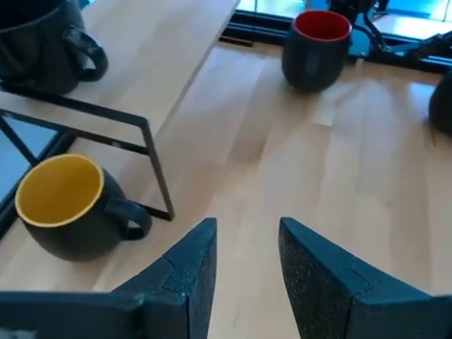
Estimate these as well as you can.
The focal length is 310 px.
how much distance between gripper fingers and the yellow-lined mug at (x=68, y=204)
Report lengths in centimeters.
31.2
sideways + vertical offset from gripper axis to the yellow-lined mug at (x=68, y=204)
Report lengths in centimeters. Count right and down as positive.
(-18.7, 10.0)
